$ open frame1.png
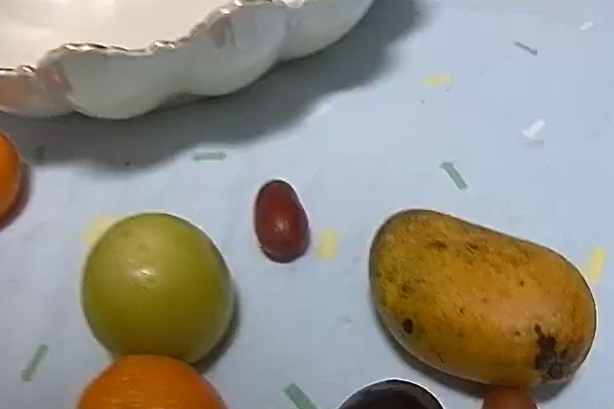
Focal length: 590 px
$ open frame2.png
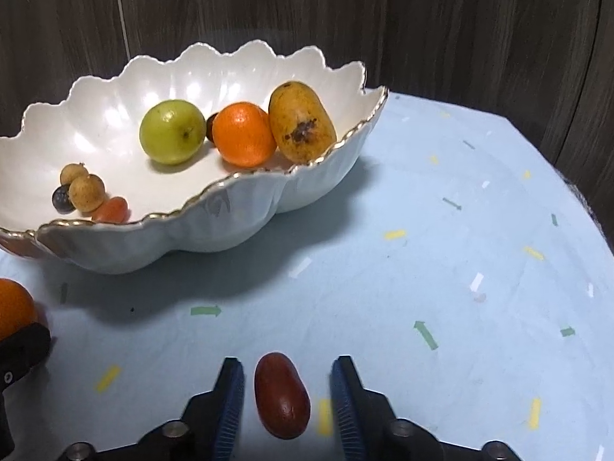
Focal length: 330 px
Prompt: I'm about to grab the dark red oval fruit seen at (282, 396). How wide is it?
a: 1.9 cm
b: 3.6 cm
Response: a

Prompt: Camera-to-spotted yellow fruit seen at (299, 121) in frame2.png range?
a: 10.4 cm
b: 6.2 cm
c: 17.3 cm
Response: c

